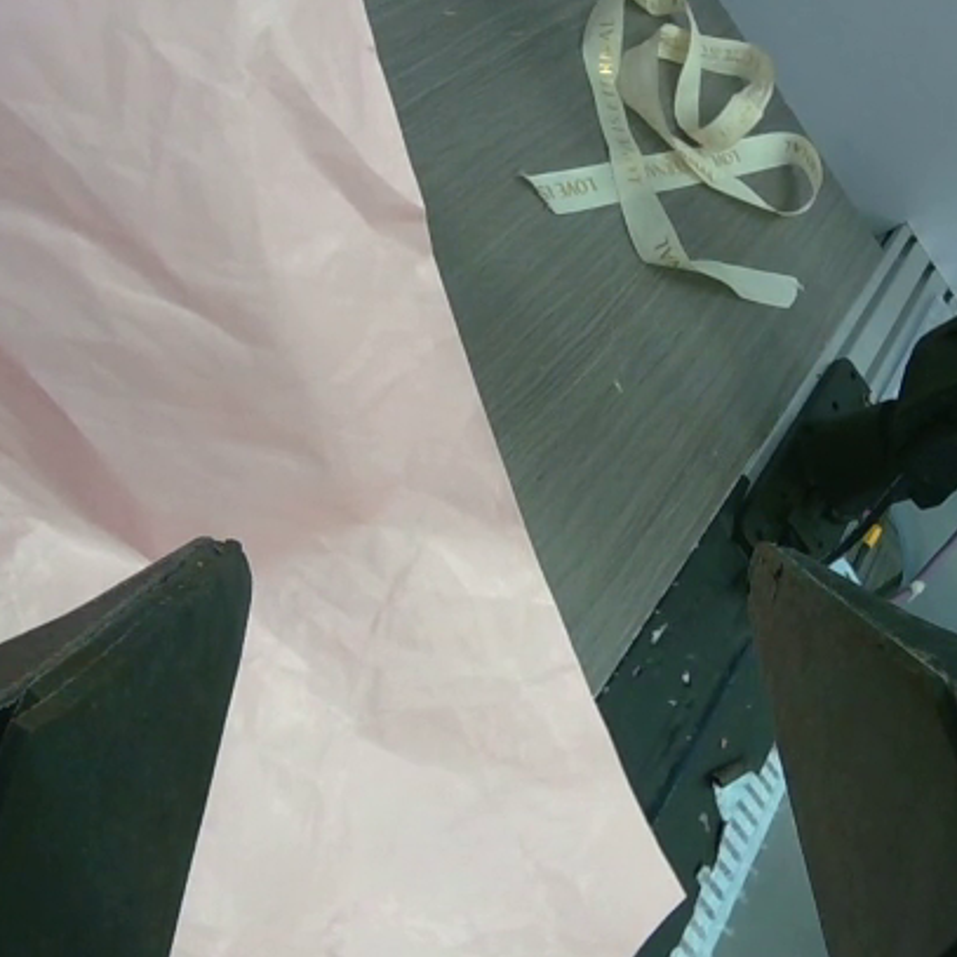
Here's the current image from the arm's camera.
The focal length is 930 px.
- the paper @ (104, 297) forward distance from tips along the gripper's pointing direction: 128 mm
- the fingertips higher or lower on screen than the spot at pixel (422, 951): Higher
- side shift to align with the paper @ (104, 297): Left 119 mm
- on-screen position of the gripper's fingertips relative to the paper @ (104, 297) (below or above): Below
